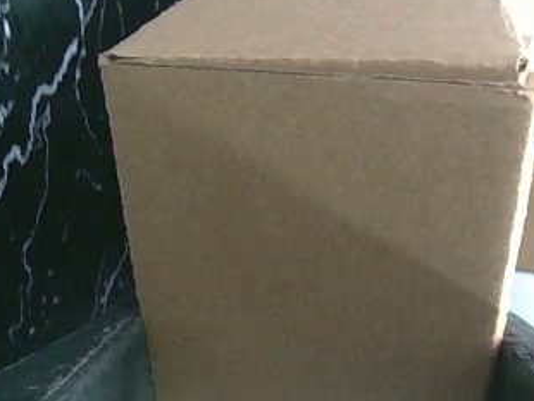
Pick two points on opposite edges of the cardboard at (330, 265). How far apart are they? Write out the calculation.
Physical span ≈ 6.3 cm
Endpoints: (140, 296), (519, 236)
Span in the image = √((519 - 140)² + (296 - 236)²) = 384 px
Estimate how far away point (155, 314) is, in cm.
11.6
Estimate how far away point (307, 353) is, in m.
0.115
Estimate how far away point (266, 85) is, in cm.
9.3
